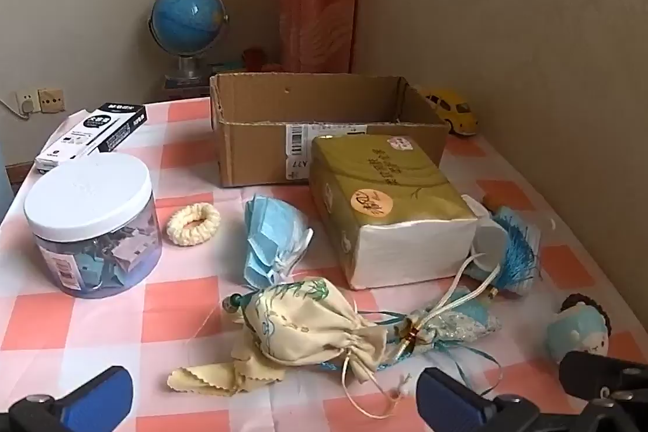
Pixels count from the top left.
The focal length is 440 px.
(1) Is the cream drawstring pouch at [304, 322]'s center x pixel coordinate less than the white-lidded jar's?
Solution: No
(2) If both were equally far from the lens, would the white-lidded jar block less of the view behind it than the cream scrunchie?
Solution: No
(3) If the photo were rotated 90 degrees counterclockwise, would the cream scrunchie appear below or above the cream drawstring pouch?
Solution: Below
